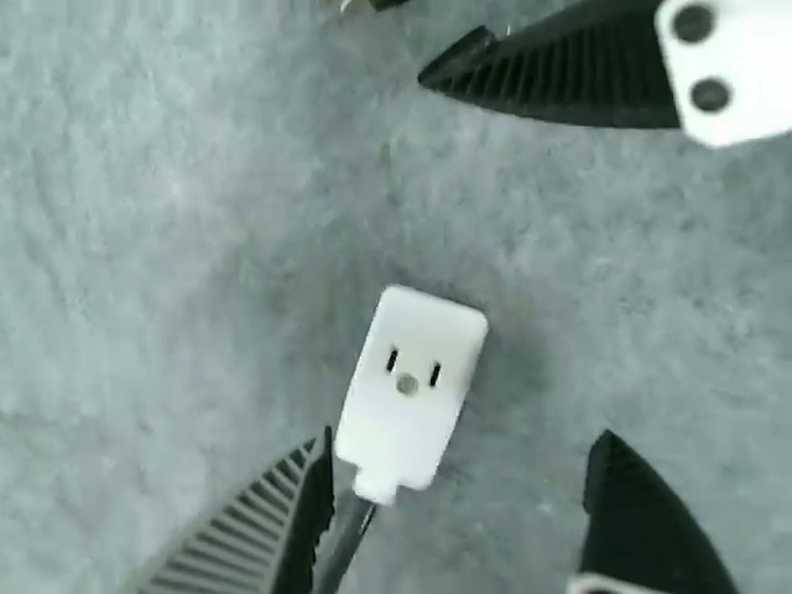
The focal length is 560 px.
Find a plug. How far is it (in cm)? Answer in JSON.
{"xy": [425, 340], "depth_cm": 14.6}
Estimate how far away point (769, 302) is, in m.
0.14
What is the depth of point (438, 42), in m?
0.15
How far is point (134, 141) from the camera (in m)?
0.17
